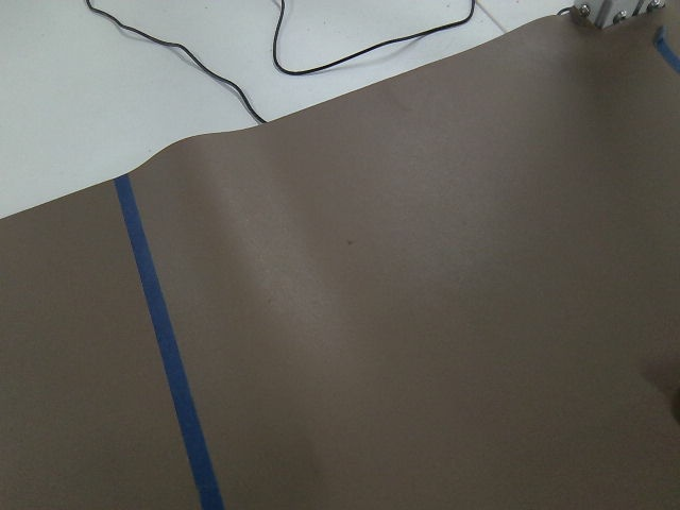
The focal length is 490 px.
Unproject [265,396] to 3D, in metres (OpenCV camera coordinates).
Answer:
(-0.040, 0.074, 0.262)

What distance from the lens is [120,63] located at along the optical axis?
556mm

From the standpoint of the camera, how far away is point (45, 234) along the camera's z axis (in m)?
0.320

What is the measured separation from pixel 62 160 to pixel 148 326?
0.296 m

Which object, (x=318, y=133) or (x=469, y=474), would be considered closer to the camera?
(x=469, y=474)

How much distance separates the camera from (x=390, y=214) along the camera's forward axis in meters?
0.313

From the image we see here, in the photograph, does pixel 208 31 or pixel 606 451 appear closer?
pixel 606 451

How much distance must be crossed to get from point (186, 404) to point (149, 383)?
1.00 inches

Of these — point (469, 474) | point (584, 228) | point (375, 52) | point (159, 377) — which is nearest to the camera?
point (469, 474)

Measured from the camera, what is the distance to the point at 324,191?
0.324 meters

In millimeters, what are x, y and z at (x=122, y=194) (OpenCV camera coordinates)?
(-146, -42, 331)

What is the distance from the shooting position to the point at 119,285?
11.76 inches

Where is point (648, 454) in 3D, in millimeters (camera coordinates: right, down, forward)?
(149, 95, 237)

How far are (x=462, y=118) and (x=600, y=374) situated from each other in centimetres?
18.9

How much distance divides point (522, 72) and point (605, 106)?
0.207 ft

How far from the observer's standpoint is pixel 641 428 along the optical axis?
243mm

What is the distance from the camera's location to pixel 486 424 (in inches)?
9.80

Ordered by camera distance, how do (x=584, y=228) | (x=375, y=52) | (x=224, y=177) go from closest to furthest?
(x=584, y=228)
(x=224, y=177)
(x=375, y=52)

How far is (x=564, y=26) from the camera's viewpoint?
38.4 cm

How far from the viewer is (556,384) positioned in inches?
10.09

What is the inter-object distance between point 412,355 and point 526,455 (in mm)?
73

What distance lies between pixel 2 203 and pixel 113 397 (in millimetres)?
310

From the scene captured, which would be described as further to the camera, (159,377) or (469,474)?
(159,377)
